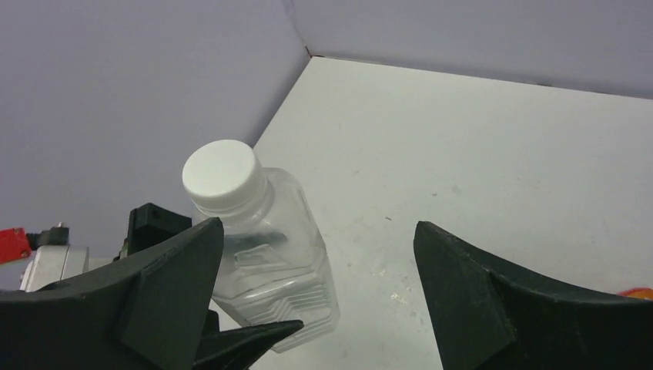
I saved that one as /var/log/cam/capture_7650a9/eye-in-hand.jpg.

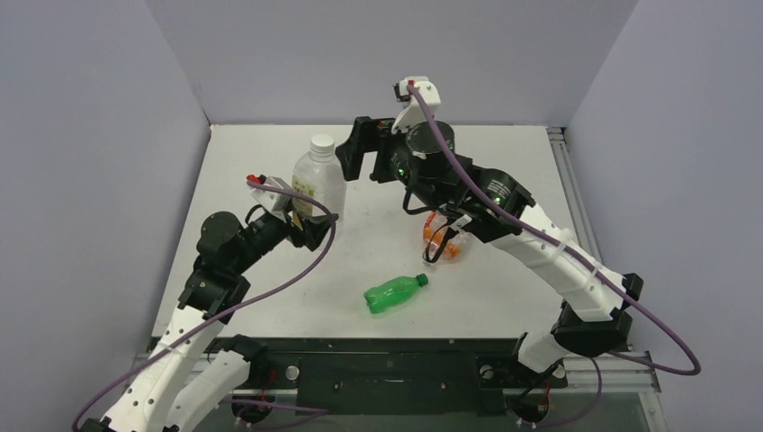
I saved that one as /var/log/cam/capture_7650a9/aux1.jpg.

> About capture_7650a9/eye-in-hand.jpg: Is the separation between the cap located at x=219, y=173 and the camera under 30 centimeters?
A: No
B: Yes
B
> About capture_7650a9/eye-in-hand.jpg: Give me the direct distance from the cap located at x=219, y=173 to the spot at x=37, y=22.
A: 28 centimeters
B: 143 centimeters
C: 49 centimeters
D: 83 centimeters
C
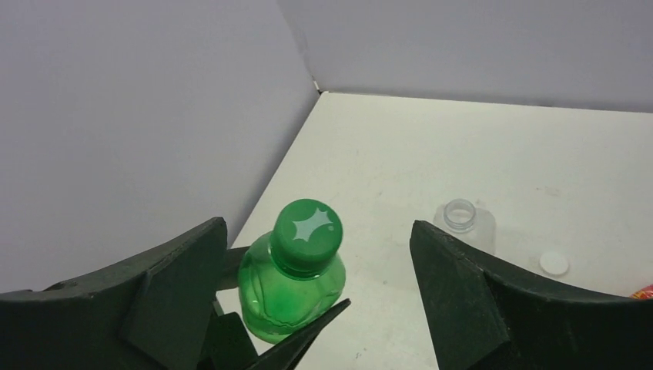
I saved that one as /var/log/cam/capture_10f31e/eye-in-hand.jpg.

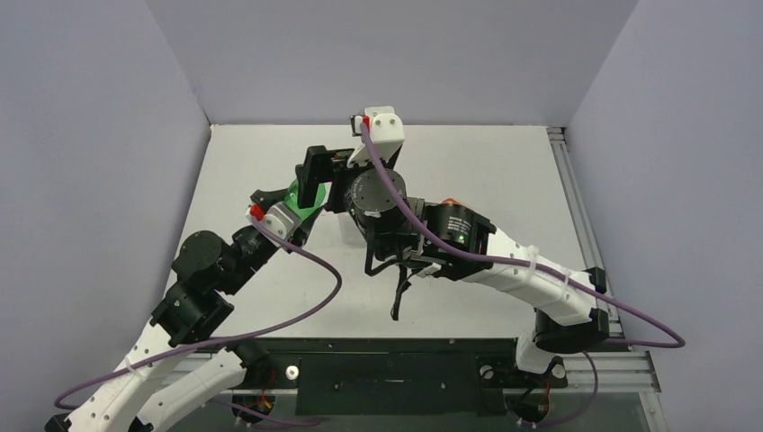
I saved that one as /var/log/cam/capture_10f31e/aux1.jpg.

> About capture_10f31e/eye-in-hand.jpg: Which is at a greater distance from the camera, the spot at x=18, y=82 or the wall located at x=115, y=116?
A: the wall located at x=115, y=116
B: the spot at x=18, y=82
A
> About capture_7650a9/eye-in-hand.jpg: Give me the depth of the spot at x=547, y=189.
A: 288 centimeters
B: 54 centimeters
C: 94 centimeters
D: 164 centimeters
B
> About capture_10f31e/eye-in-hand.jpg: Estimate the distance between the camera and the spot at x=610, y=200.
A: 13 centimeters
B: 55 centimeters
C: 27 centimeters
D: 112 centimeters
B
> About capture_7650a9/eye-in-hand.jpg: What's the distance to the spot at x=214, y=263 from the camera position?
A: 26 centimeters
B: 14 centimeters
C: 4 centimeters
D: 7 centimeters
B
